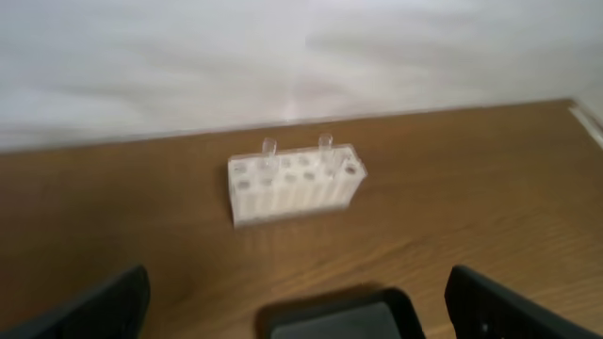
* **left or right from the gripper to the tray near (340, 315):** Right.
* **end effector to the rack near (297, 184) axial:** 281 millimetres.
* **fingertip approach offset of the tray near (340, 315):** 197 millimetres.
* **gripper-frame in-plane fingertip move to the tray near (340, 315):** Right 45 millimetres, down 266 millimetres.
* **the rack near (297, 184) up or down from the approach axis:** Down.
